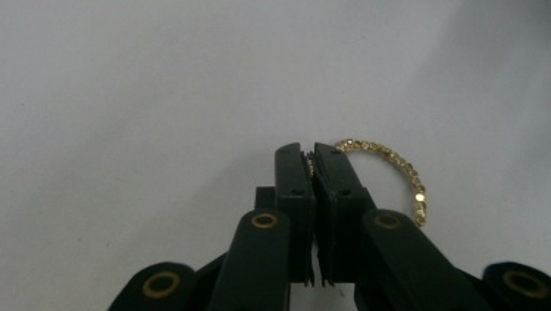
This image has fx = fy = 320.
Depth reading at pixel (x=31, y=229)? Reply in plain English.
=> The camera is 102 mm from pixel (x=31, y=229).
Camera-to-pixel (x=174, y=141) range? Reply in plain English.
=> Roughly 117 mm.
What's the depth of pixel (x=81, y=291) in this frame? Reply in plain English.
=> Roughly 96 mm from the viewpoint.
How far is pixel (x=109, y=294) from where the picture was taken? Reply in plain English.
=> It's roughly 96 mm from the lens.
